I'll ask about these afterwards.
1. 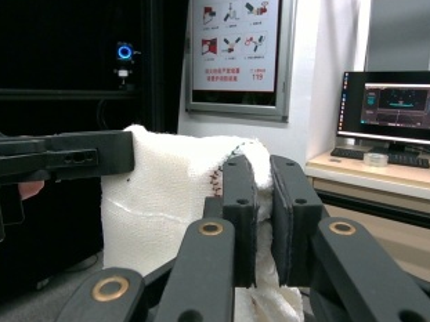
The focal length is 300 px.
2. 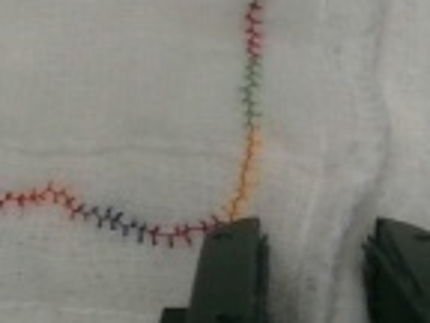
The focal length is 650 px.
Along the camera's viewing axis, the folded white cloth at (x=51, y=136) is 0.10 metres out.
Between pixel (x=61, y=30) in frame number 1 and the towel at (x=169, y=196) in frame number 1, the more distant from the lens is pixel (x=61, y=30) in frame number 1.
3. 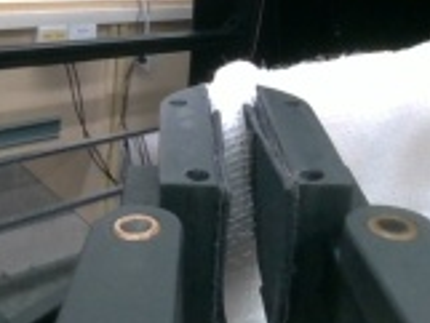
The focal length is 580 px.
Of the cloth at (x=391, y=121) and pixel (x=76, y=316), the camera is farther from the cloth at (x=391, y=121).
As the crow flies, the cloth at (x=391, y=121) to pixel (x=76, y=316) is 0.10 metres.
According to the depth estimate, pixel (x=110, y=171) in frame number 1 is 0.17 metres from the camera.
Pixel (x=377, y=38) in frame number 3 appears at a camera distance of 1.39 metres.
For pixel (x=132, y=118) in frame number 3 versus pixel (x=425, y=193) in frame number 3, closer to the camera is pixel (x=425, y=193) in frame number 3.
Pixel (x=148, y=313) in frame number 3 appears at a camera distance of 0.06 metres.
